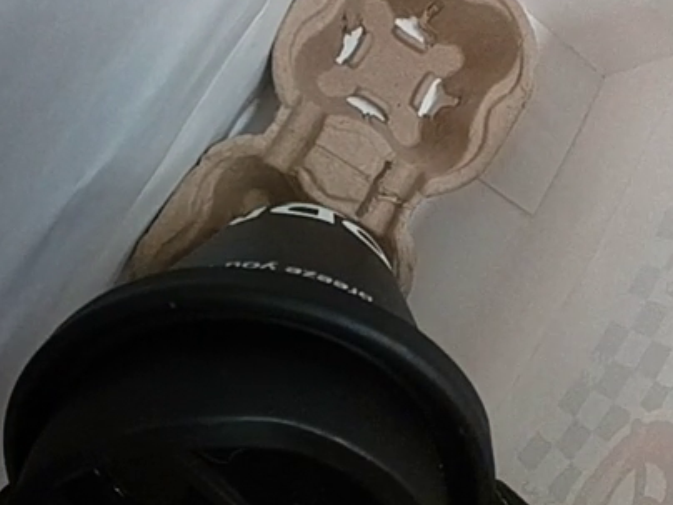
> Give the depth of the brown cardboard carrier seen at (x=400, y=79) relative to the camera. Use cm. Spell it out.
Twenty-six centimetres
> Give the depth of the surface at (x=240, y=409) relative to the camera. Use cm. Spell it out.
Six centimetres
> Give the depth of the takeout coffee seen at (x=250, y=445) relative to the camera. Use cm. Spell it out.
Six centimetres
